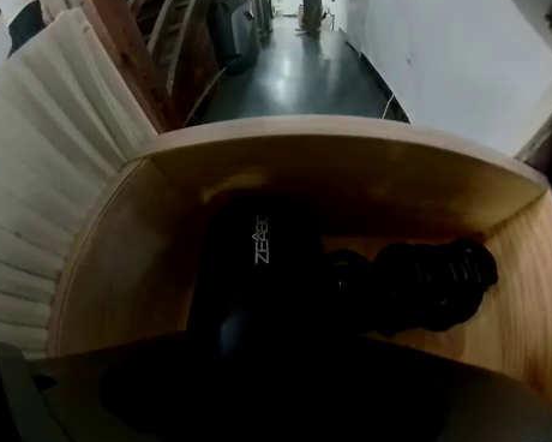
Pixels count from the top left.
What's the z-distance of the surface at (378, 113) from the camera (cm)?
112.7 centimeters
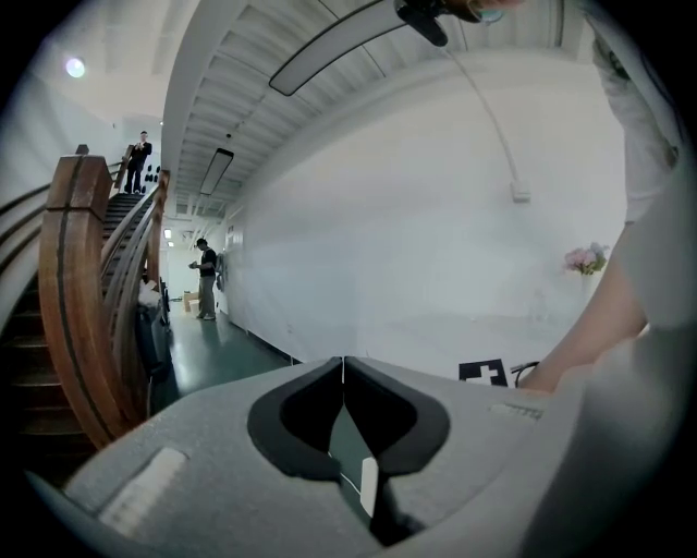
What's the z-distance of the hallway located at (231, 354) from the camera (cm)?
166.7 centimeters
